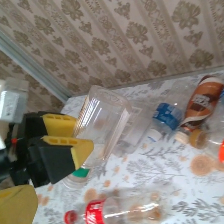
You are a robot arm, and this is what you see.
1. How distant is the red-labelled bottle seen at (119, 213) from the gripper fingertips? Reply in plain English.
The separation between the fingertips and the red-labelled bottle seen at (119, 213) measures 0.333 meters.
